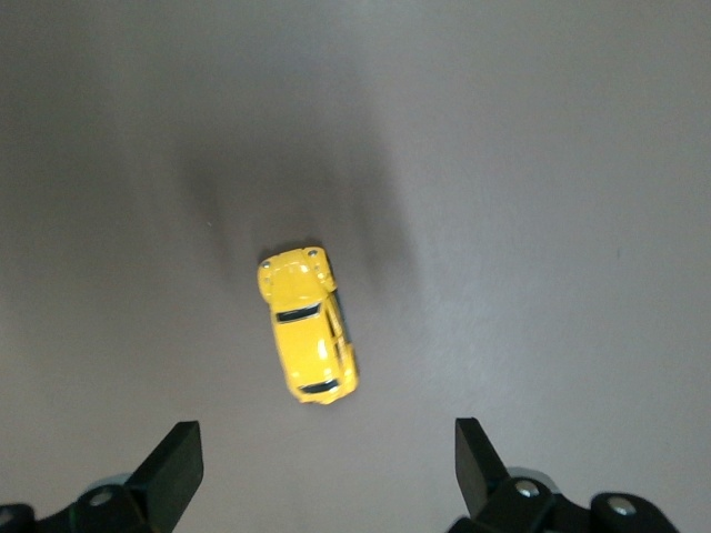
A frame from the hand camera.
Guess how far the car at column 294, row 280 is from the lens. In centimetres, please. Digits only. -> 26.2
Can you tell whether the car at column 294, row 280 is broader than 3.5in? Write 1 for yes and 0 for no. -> 0
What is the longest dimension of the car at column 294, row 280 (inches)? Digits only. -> 3.9
